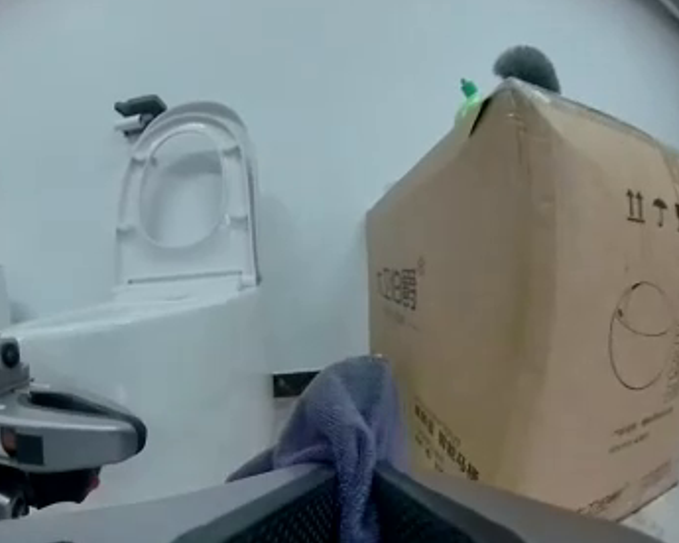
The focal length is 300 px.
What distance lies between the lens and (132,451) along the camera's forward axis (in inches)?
5.61

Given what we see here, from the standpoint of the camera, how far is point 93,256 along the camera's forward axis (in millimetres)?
971

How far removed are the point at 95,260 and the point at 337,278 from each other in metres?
0.92

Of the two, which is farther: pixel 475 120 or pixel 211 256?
pixel 211 256

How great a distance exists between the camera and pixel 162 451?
308 millimetres

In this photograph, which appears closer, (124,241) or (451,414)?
(451,414)

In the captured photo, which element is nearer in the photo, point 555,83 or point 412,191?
point 555,83

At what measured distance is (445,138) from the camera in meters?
0.41

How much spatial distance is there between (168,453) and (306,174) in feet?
3.05

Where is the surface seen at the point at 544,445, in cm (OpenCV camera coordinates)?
(23.1, 19.0, 25.4)

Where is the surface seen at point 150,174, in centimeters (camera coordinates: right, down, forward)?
(-51.8, -28.0, 75.1)

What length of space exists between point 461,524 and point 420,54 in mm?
1425

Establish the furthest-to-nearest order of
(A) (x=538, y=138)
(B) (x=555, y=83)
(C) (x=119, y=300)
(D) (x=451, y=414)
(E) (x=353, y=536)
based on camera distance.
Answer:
(C) (x=119, y=300) > (D) (x=451, y=414) > (B) (x=555, y=83) > (A) (x=538, y=138) > (E) (x=353, y=536)

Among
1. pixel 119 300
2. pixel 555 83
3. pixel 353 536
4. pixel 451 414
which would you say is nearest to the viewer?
pixel 353 536

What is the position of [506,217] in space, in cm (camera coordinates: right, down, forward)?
(16.7, -5.8, 27.5)

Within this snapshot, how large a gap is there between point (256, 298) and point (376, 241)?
1.204ft

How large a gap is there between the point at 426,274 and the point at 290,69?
1.00 m

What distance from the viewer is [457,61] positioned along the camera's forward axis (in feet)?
3.57

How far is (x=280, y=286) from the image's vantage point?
1.03 m

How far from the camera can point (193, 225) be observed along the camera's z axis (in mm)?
770

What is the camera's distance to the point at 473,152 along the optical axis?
12.72 inches

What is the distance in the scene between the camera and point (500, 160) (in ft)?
0.91

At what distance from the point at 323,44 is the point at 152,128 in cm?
71.8
